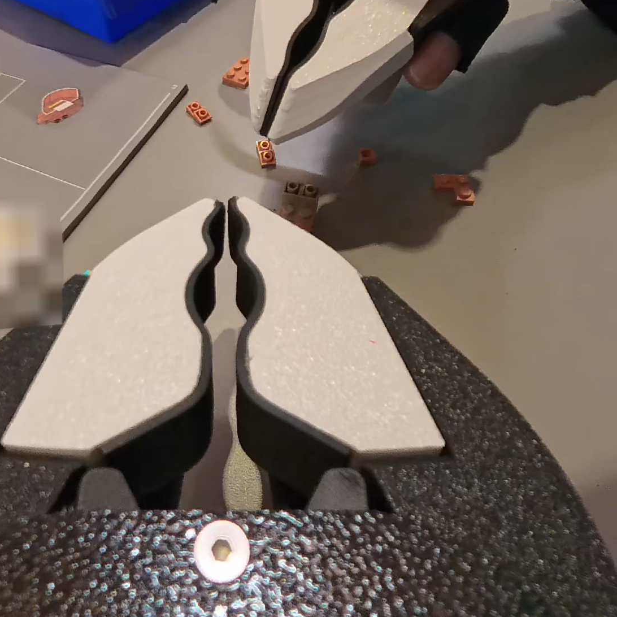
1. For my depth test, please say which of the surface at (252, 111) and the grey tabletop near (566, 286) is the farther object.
The grey tabletop near (566, 286).
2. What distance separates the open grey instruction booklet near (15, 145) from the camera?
21.7 cm.
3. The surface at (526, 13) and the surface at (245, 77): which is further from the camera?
The surface at (526, 13).
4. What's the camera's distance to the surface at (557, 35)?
28.9 cm.
